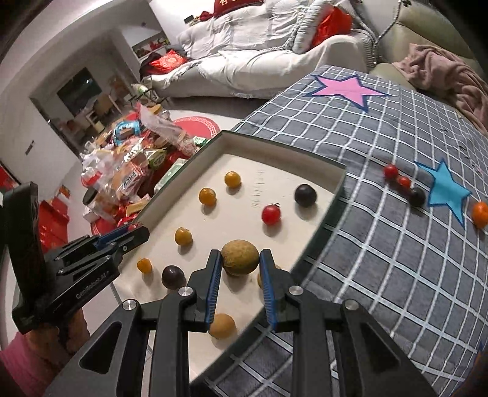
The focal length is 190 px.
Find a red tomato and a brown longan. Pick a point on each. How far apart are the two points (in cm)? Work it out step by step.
Red tomato: at (270, 215), depth ≈ 19.9 cm
Brown longan: at (239, 258), depth ≈ 11.4 cm
Offset in the image plane ≈ 4.1 cm
Depth offset = 19.9 − 11.4 = 8.5 cm
Straight-line distance = √(offset in the image plane² + depth offset²) = √(4.1² + 8.5²) = 9.4 cm
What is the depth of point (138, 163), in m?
0.57
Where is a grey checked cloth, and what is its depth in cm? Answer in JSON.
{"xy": [396, 259], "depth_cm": 14.3}
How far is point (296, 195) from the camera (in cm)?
20.5
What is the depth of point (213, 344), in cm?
15.6
